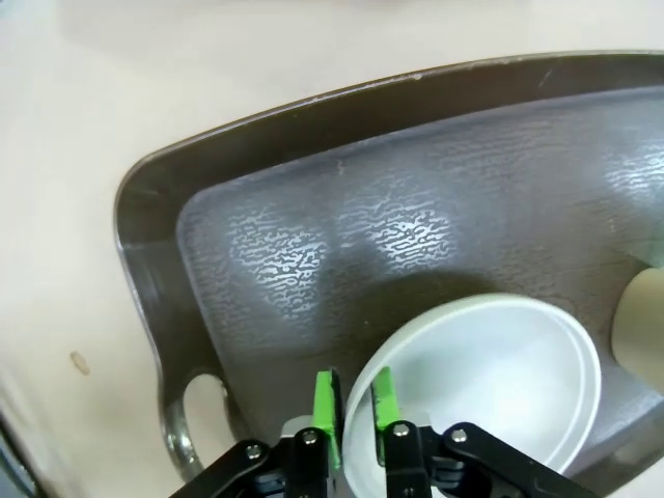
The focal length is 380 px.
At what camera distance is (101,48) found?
14.6 centimetres

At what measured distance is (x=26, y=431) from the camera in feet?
0.552

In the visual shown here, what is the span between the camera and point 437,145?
171 millimetres

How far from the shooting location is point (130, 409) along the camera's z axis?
0.176 m

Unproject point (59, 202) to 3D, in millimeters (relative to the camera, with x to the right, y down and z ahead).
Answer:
(-133, -27, 155)

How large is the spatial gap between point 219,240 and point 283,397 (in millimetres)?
85

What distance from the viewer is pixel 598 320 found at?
0.190 metres

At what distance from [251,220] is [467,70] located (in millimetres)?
127

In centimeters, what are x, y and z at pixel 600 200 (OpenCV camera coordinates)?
(16.3, -3.3, 17.9)

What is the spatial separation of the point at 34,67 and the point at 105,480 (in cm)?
24.8

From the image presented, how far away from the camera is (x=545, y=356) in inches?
6.16

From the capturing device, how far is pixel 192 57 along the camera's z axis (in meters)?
0.154

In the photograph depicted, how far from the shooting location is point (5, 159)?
146 mm

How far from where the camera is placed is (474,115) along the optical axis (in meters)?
0.170

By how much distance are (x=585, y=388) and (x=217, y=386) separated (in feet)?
0.615

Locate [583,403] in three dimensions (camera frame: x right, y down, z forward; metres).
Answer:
(0.133, 0.075, 0.151)

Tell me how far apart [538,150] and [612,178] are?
60 mm

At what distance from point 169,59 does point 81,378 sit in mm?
173
